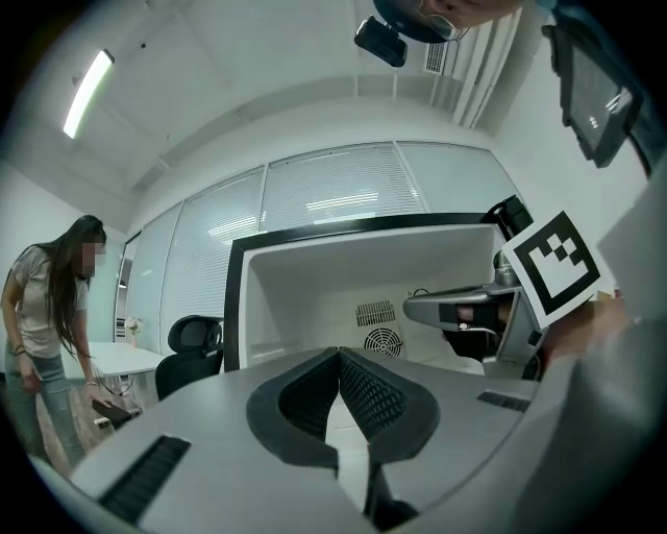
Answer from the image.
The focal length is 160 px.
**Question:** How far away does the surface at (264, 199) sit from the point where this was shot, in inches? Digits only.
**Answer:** 40.3

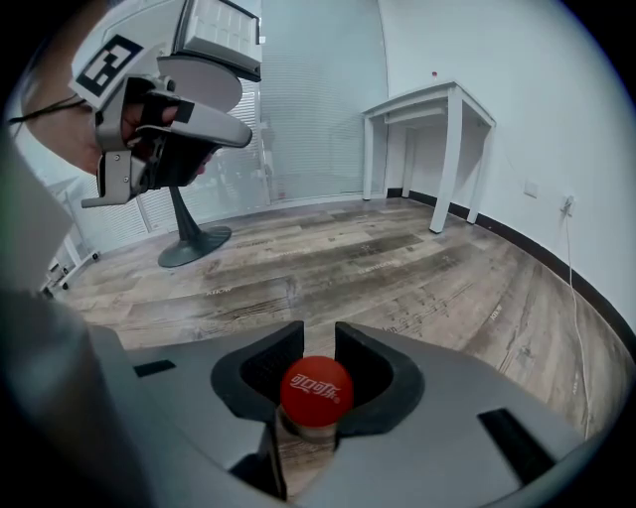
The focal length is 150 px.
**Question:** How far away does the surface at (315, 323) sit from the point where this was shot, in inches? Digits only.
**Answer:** 12.3

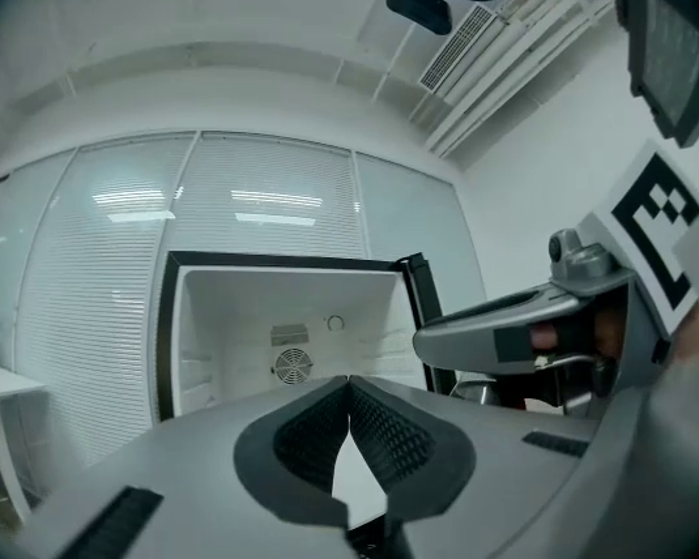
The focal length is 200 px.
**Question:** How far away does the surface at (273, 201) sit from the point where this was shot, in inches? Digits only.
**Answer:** 38.0

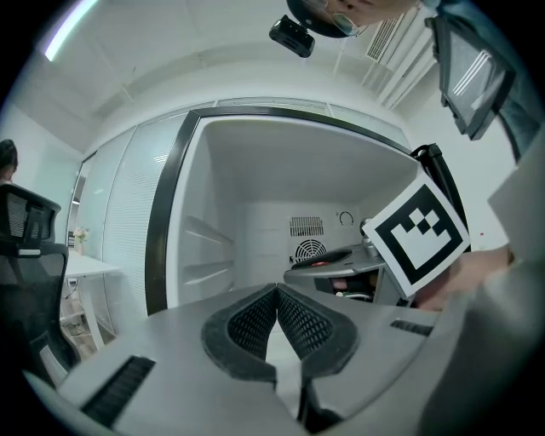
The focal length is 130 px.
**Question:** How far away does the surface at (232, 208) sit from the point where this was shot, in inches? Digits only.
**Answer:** 9.1

